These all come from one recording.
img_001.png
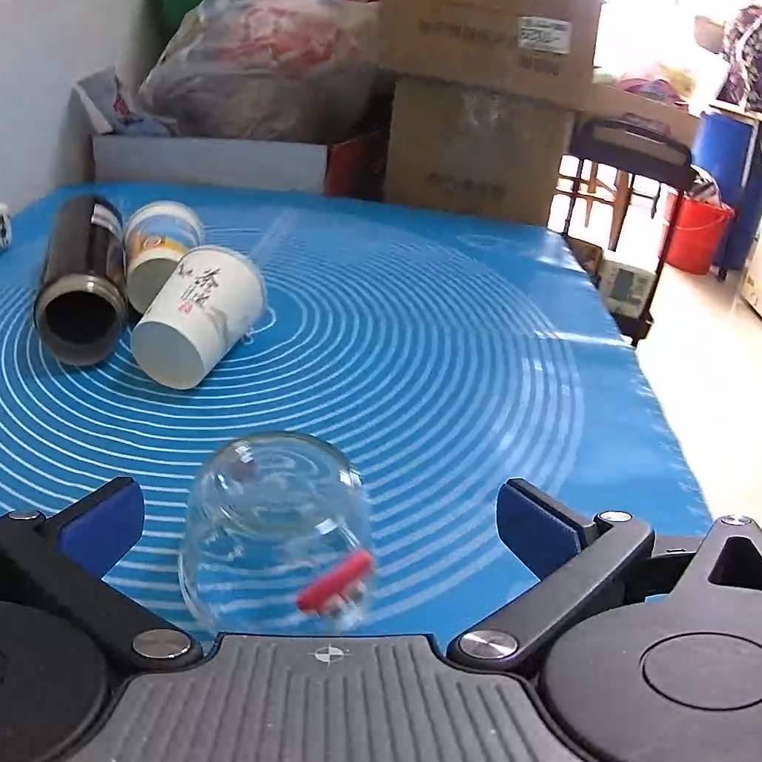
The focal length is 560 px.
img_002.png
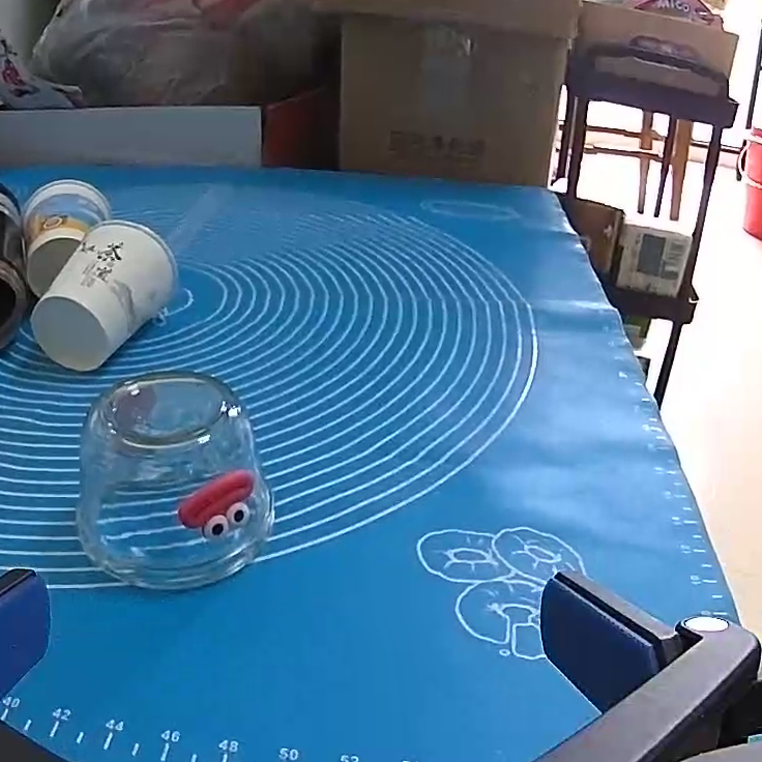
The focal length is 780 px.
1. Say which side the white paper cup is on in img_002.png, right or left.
left
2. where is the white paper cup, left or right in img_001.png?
left
